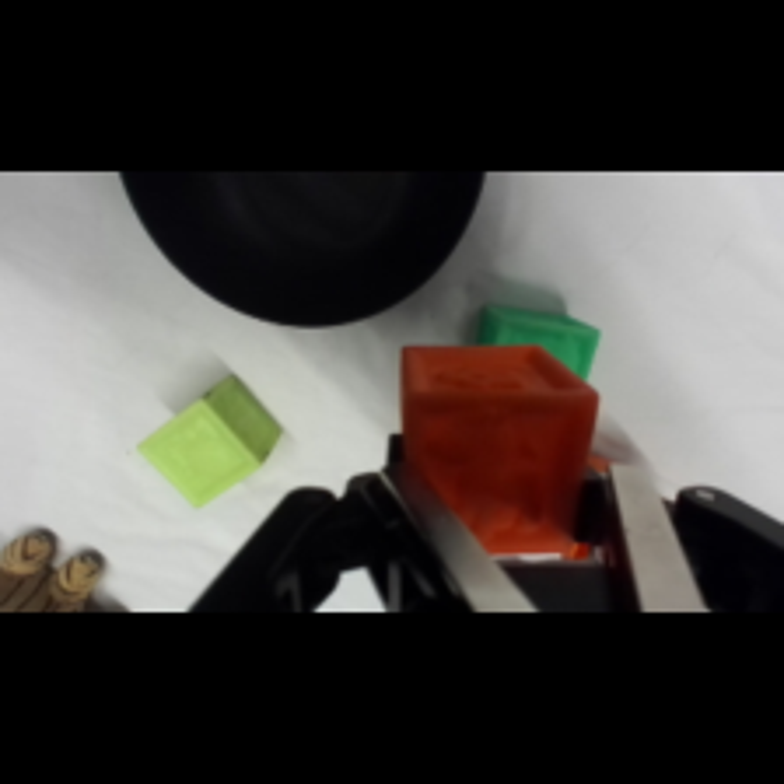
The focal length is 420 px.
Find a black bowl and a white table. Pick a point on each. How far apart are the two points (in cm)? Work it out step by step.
Black bowl: at (302, 243), depth: about 26.5 cm
White table: at (71, 334), depth: about 29.0 cm
Gap across the image: about 17.2 cm
Depth gap = 29.0 - 26.5 = 2.5 cm
Straight-line distance = sqrt(gap across the image^2 + depth gap^2) = sqrt(17.2^2 + 2.5^2) = 17.4 cm
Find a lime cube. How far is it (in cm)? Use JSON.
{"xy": [211, 439], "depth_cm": 25.6}
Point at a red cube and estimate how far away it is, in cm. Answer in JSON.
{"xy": [498, 439], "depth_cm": 11.7}
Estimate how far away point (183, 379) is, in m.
0.298
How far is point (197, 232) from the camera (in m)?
0.232
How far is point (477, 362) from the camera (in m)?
0.140
